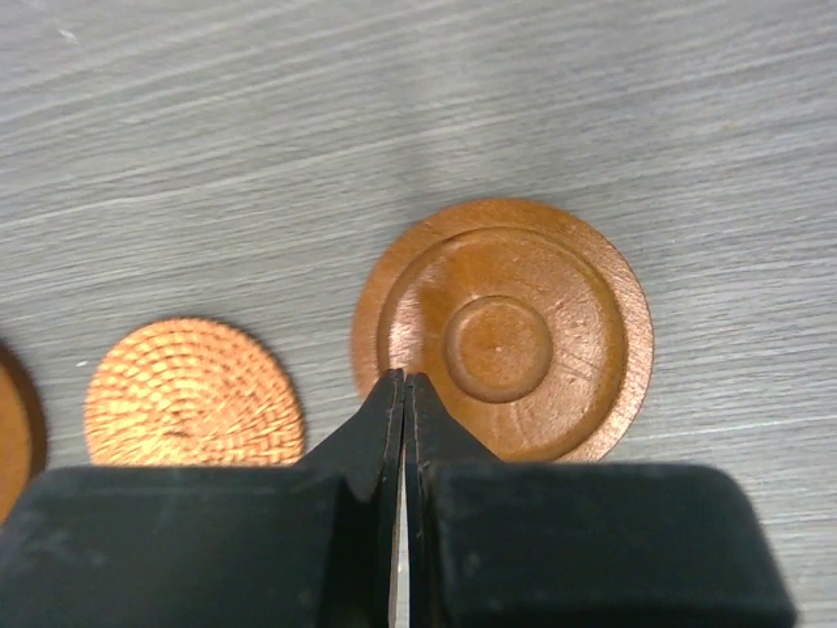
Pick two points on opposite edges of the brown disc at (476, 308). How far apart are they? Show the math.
Real span: about 10.7 cm
Endpoints: (378, 263), (646, 387)
Span in pixels = sqrt((646 - 378)^2 + (387 - 263)^2) = 295 px
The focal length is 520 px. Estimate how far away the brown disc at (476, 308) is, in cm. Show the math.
Distance = focal length * real span / span in pixels = 520 * 10.7 / 295 = 18.9 cm
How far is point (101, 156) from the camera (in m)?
0.214
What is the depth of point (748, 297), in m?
0.183
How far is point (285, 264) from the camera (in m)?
0.207
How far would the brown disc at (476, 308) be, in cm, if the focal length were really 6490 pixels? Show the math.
Distance = focal length * real span / span in pixels = 6490 * 10.7 / 295 = 235.4 cm
